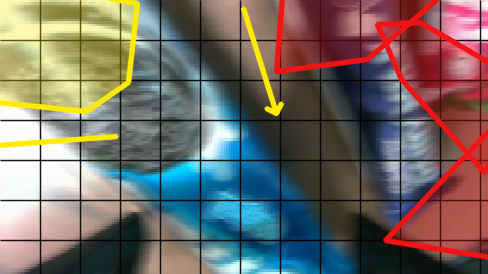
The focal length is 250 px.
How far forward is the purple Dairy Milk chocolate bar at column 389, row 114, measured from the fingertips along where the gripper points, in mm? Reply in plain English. The purple Dairy Milk chocolate bar at column 389, row 114: 15 millimeters.
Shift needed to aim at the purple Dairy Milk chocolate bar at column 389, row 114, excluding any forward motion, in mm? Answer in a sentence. The move is 54 millimeters to the right and 40 millimeters up.
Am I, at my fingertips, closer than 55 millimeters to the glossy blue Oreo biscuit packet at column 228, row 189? yes
